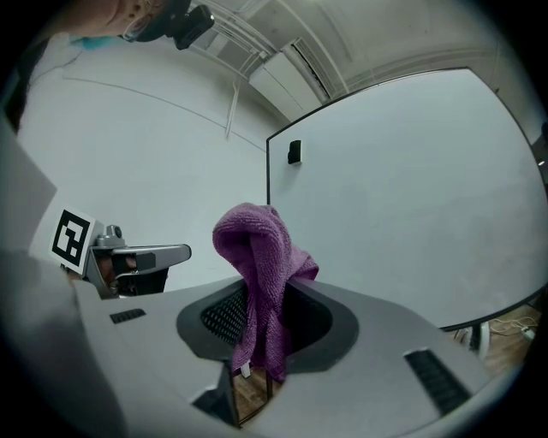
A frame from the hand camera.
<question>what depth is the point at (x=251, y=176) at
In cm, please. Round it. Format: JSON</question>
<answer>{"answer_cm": 115}</answer>
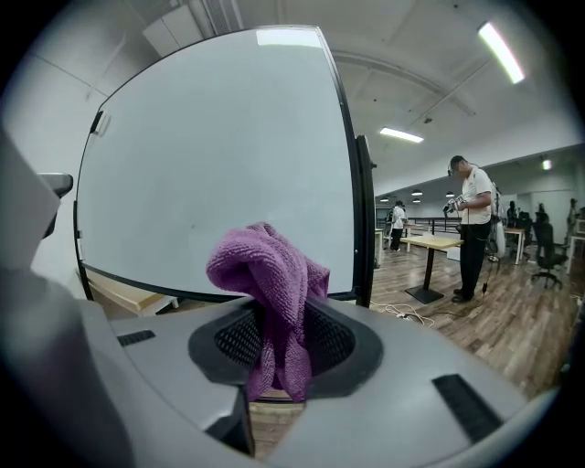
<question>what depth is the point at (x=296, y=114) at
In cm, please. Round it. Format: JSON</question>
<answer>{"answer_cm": 22}</answer>
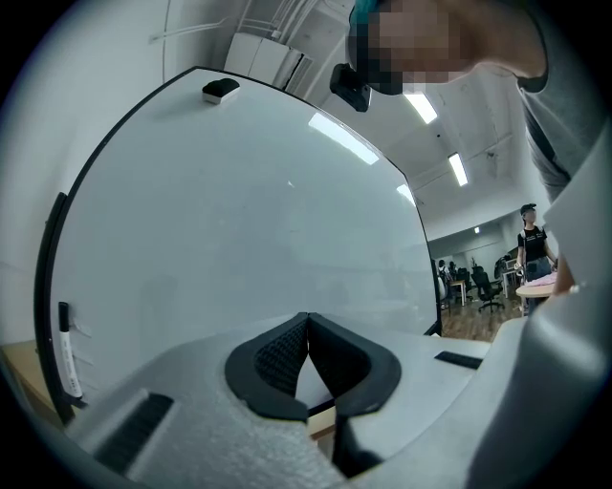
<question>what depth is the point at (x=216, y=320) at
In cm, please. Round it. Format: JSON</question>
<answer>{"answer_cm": 15}</answer>
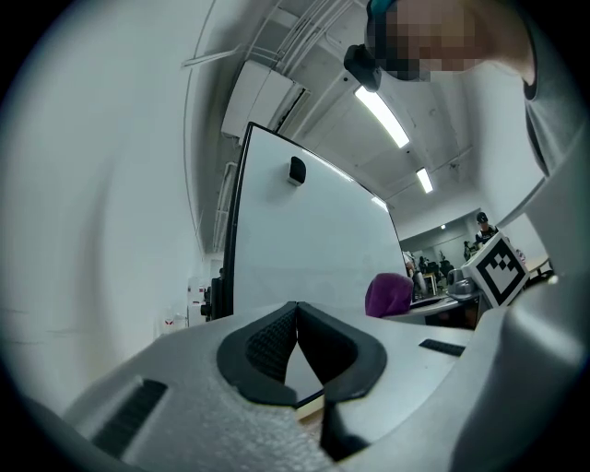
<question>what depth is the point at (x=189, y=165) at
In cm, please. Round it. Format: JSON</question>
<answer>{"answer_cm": 108}</answer>
